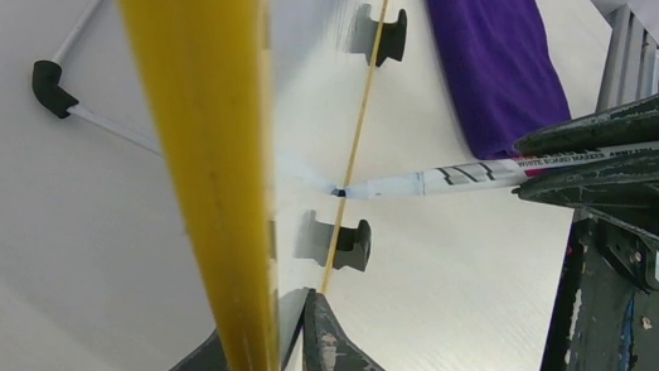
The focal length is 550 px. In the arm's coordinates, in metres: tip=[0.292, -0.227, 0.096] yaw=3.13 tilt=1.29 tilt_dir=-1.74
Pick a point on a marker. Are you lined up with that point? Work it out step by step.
Marker: at (497, 173)
Going straight down, the gripper lands at: (168, 352)
Offset right in the image ≈ 0.080 m
Offset up in the image ≈ 0.052 m
Image right, in the arm's axes = (cos(yaw), sin(yaw)) = (cos(3.13), sin(3.13)) = (-1.000, 0.012)
Image up, in the arm's axes = (-sin(yaw), cos(yaw)) = (-0.012, -1.000)
Move = offset right × image right + offset up × image up = 0.080 × (-1.000, 0.012) + 0.052 × (-0.012, -1.000) = (-0.081, -0.051) m
Target = tip + move = (0.292, -0.227) + (-0.081, -0.051) = (0.211, -0.278) m
Length of the move = √((-0.081)² + (-0.051)²) = 0.096 m
Lined up (within 0.02 m)? 0.096 ≥ 0.02, so no
